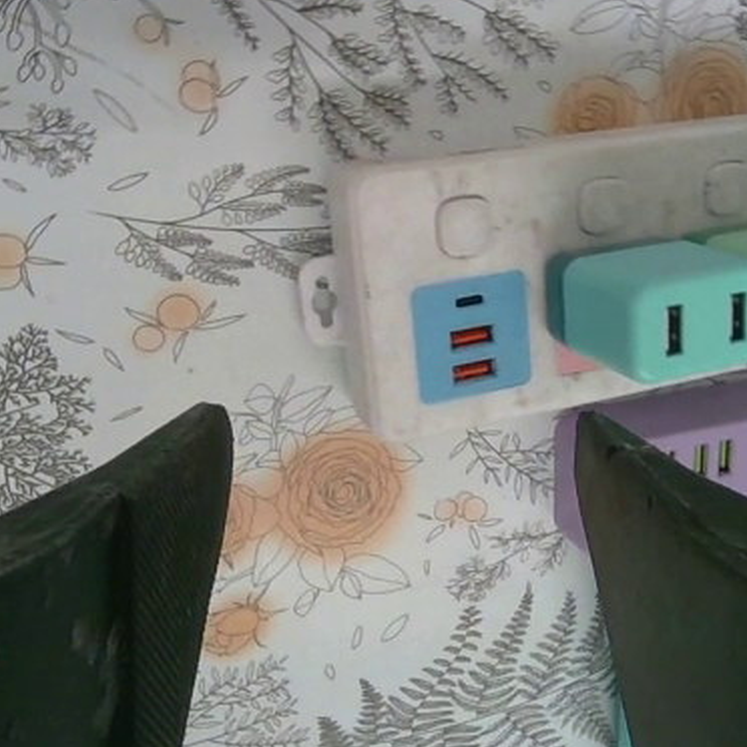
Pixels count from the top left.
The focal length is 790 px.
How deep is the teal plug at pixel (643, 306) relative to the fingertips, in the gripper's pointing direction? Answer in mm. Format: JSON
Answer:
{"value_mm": 38}
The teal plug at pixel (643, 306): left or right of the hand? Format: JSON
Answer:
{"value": "right"}
